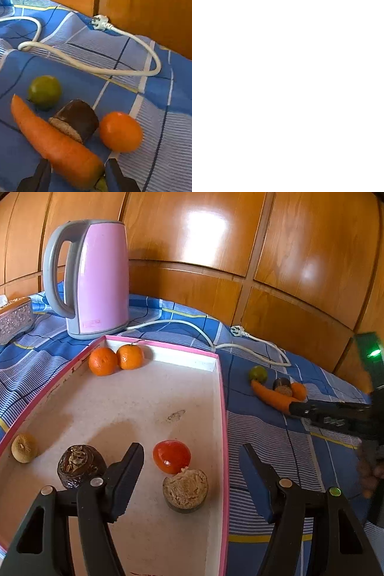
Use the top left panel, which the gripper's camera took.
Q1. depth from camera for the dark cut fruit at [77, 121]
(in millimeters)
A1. 138 mm

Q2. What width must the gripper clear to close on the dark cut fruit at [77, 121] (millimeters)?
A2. 34 mm

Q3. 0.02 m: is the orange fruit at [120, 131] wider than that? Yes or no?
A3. Yes

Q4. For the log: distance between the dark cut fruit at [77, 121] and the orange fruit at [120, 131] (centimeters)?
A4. 3.7 cm

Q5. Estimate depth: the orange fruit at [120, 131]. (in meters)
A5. 0.142 m

